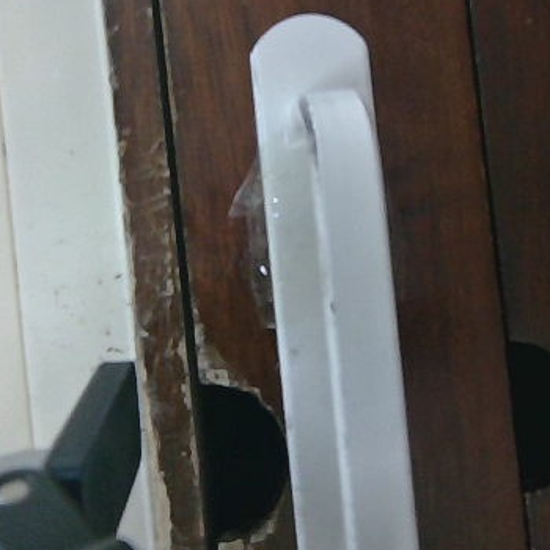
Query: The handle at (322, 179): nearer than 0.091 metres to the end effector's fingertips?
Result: yes
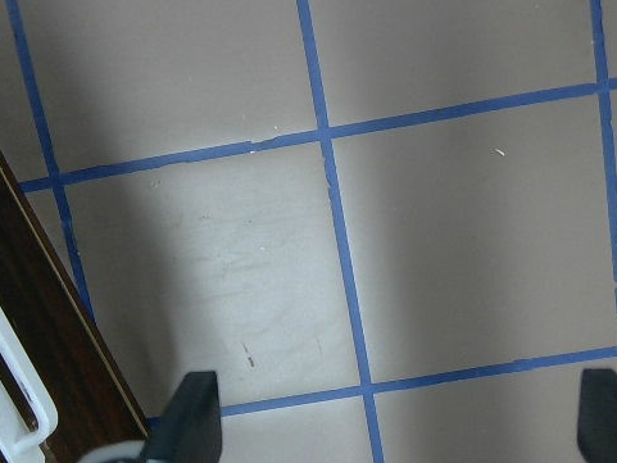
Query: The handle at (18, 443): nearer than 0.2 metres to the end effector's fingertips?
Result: no
